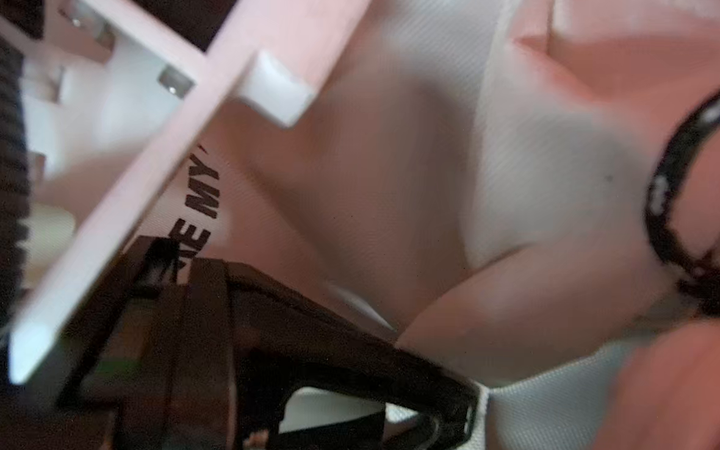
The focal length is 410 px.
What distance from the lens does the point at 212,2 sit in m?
0.07

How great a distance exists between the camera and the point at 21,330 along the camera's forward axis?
67mm

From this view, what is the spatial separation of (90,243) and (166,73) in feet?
0.10

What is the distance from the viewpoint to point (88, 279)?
70 millimetres

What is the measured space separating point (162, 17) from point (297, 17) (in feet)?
0.08

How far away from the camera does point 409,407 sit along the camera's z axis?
0.11m

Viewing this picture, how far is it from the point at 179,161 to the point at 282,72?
2.5 cm

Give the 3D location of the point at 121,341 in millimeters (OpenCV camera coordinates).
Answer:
(-40, 18, 67)

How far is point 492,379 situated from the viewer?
4.95 inches

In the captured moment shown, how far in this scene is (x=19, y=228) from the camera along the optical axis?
6.4cm

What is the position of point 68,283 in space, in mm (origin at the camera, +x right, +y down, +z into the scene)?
(-50, 9, 69)

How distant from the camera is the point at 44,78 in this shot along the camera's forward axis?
7.5 centimetres

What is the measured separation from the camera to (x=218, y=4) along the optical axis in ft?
0.24

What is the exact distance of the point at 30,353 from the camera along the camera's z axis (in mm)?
67

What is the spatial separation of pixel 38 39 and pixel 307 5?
0.05 meters

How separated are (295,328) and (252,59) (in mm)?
54

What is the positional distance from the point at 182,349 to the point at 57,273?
0.03 m

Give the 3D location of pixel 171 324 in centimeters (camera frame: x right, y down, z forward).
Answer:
(-3.5, 1.7, 7.4)
